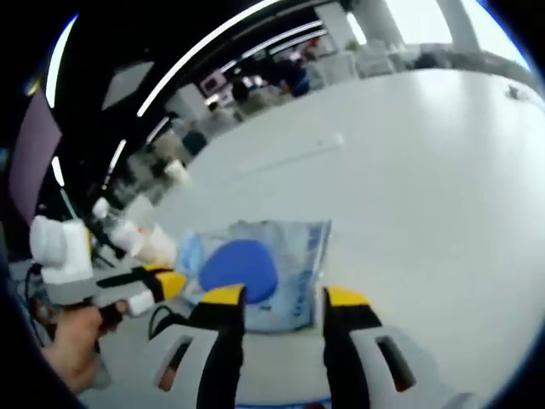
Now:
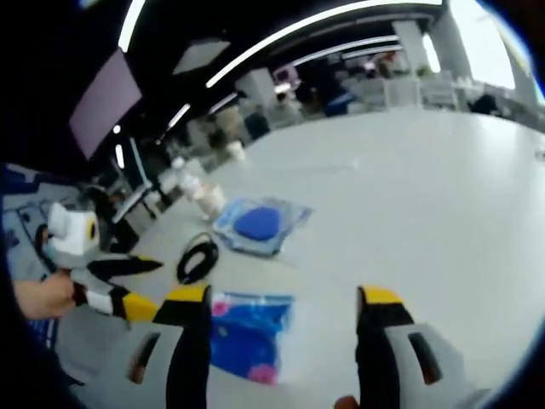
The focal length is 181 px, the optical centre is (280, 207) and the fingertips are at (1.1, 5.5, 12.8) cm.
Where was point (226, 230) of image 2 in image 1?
[191, 291]
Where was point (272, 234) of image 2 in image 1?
[272, 287]
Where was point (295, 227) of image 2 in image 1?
[317, 265]
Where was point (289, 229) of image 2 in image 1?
[310, 272]
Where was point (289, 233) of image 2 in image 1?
[313, 278]
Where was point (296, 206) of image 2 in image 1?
[290, 225]
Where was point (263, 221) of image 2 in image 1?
[245, 264]
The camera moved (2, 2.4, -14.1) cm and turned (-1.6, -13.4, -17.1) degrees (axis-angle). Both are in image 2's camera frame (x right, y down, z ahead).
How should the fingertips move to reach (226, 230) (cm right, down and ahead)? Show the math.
Match in image 1: (191, 291)
Lens distortion: too large to triangulate
Depth by eye ~ 36.0 cm
Right of the camera ~ -11.1 cm
Down from the camera ~ 4.7 cm
From the fingertips = (right, down, depth) - fingertips = (-11.1, 4.7, 36.0) - (1.1, 5.5, 12.8) = (-12.2, -0.8, 23.2) cm
Between the fingers? no
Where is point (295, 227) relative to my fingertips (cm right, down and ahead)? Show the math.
Match in image 1: (317, 265)
Lens distortion: small
Corrected for the turn = (317, 265) rotated by (1.6, 13.4, 17.1) degrees = (343, 278)
Parallax in y = 278 - 227 = 51 px
Pixels from centre = 278 - 207 = 71 px
Depth = (focal length * move down - pixels from centre * move ahead) / parallax = (181 * 2.4 - 71 * (-14.1)) / 51 = (434.4 - (-1001.1)) / 51 = 1435.5 / 51 = 28.1 cm
Right of the camera = (x - centre x) * depth / focal length = (295 - 280) * 28.1 / 181 = 2.3 cm
Down from the camera = (y - centre y) * depth / focal length = (227 - 207) * 28.1 / 181 = 3.1 cm
From the fingertips = (right, down, depth) - fingertips = (2.3, 3.1, 28.1) - (1.1, 5.5, 12.8) = (1.2, -2.4, 15.3) cm
Between the fingers? no
